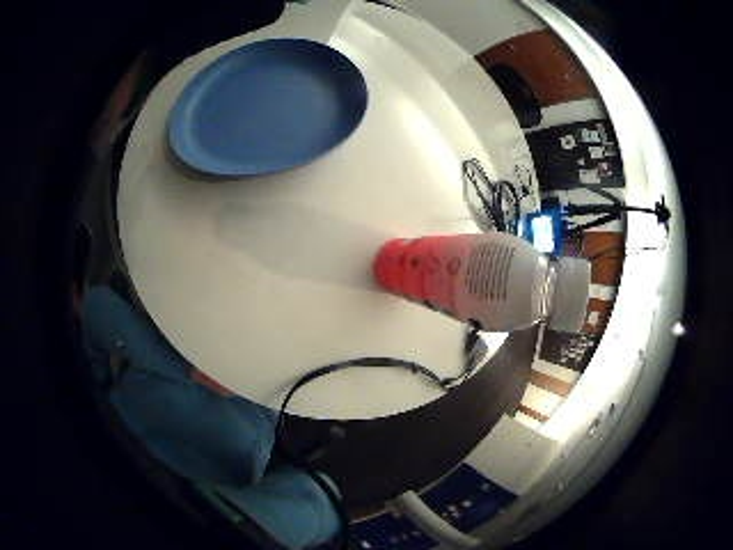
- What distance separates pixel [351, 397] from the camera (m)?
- 0.200 m.
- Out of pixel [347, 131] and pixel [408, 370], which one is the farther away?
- Pixel [408, 370].
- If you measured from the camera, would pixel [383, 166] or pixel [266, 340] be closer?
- Pixel [266, 340].
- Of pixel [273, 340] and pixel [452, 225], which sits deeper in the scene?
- Pixel [452, 225].
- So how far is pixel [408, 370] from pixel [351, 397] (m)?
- 0.095 m.
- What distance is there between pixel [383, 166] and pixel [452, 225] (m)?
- 0.143 m.
